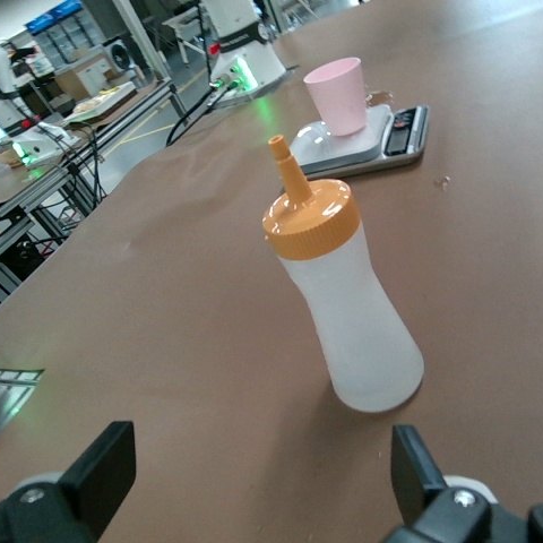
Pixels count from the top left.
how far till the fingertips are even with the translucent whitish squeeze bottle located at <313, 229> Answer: 7.2 cm or so.
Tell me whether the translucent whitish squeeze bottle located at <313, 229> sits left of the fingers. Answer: No.
